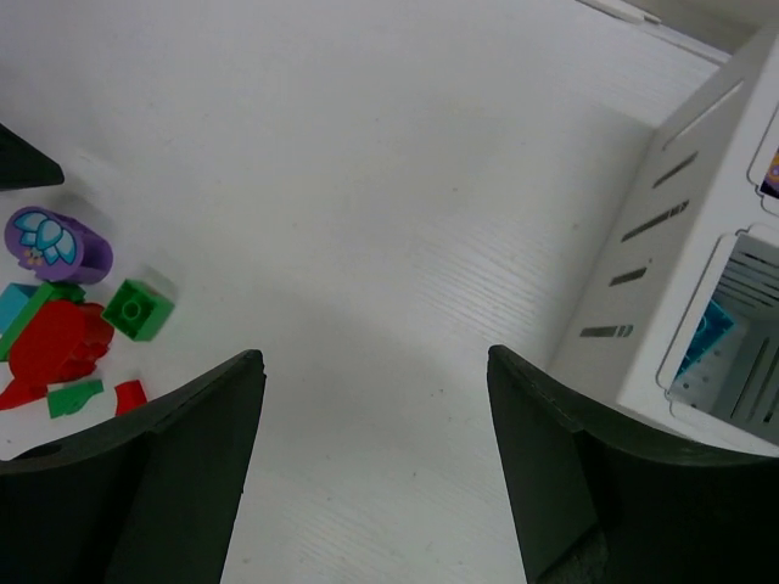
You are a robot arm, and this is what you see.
**Please say whether the white container at column 694, row 237 lies to the right of the robot's hand.**
Yes

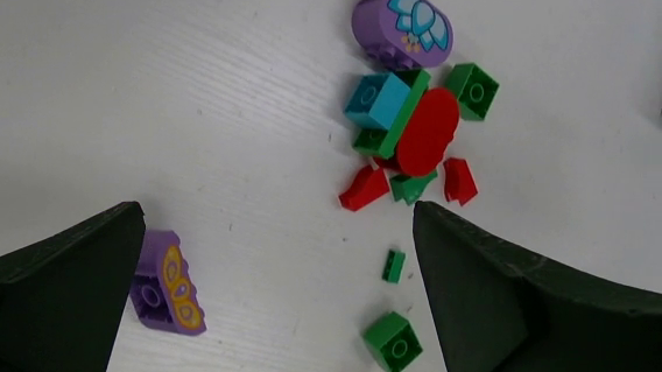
**Please say whether the green brick at column 373, row 142 lies to the right of the robot's hand.**
Yes

